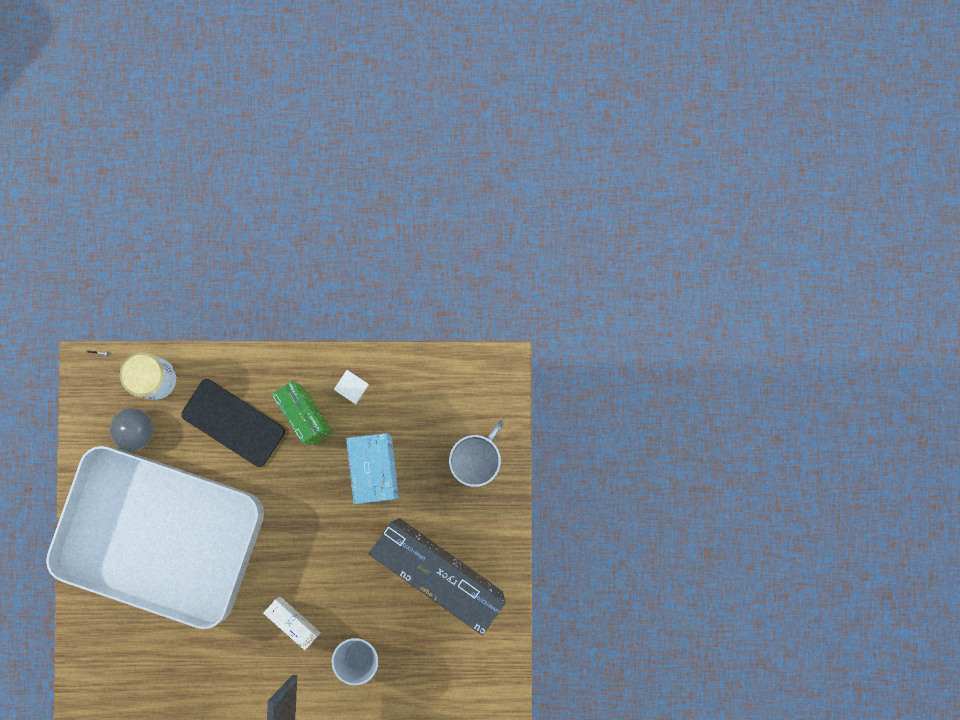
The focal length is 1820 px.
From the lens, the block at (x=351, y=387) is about 2.82 m away.
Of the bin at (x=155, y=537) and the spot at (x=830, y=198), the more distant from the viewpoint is the spot at (x=830, y=198).
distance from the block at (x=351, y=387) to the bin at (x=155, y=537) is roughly 0.38 m
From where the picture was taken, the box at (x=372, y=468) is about 2.66 m away.
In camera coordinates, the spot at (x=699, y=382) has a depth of 3.53 m.
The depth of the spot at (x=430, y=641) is 2.82 m.
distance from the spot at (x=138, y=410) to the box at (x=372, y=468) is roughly 0.40 m
